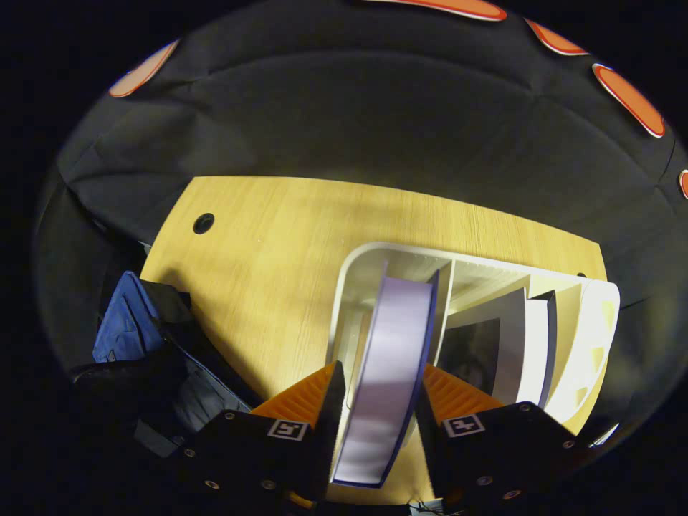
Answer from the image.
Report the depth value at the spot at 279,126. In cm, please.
27.0 cm
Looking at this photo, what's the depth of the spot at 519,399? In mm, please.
76 mm
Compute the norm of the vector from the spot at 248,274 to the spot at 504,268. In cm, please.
37.5 cm
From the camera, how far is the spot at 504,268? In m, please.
0.158 m
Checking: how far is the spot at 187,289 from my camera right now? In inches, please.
14.7 in
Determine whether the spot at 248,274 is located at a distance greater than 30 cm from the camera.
yes
